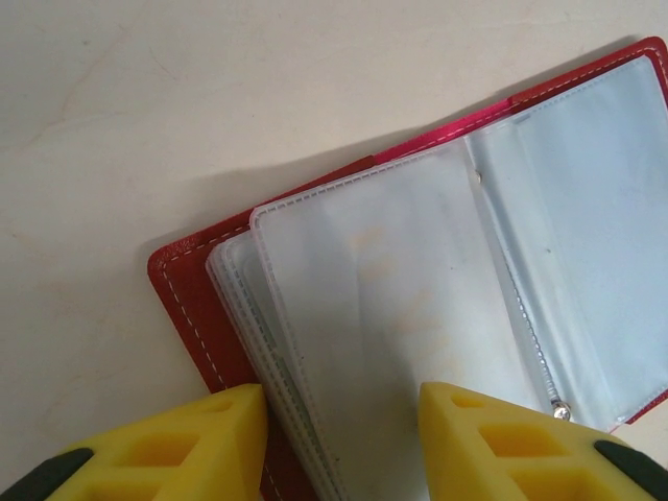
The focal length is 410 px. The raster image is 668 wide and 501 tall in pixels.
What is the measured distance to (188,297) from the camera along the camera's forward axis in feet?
0.296

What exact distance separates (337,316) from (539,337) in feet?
0.196

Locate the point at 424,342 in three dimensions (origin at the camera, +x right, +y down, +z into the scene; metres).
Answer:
(0.021, 0.022, 0.097)

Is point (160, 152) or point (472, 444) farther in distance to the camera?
point (160, 152)

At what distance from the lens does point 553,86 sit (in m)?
0.117

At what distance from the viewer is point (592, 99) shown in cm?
11.8

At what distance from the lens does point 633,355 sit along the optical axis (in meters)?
0.122

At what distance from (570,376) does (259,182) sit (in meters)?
0.100

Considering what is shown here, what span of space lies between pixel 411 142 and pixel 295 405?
0.070m

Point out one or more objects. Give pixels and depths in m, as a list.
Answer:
- red wallet [189, 303]: 0.090 m

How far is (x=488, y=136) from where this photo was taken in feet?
0.356

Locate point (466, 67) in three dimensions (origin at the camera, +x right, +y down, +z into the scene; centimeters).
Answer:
(3.6, -5.0, 11.1)

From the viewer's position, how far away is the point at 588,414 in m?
0.117

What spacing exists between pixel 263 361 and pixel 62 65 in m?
0.075

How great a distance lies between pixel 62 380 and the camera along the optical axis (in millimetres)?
86

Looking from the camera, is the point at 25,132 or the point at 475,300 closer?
the point at 25,132

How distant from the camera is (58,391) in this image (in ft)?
0.280

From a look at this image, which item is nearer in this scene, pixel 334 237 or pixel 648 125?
pixel 334 237
